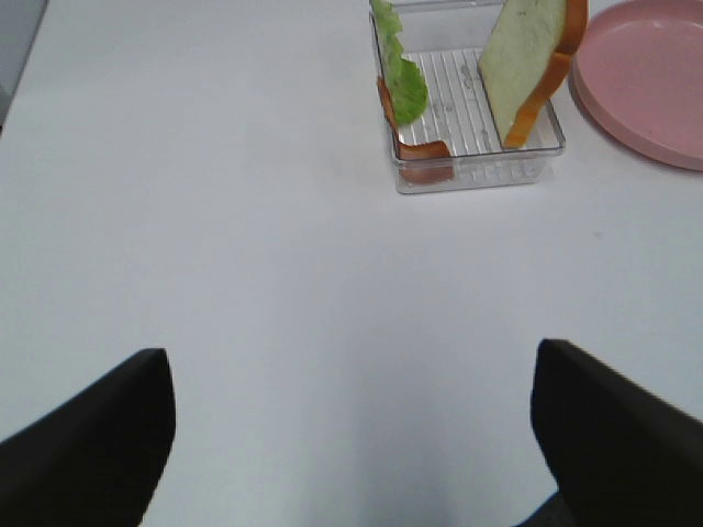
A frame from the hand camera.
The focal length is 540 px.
- In a straight line, how far is the lettuce at (403, 79) from the fingertips, in centimetres? No need to be exact.
= 42
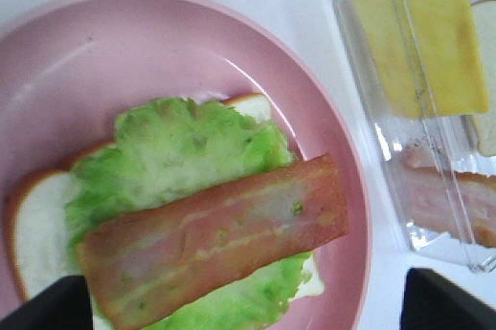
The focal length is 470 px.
- In a straight line, how far is the bacon strip at (148, 261) from the fingertips, in centimetres? No need to be exact.
= 8
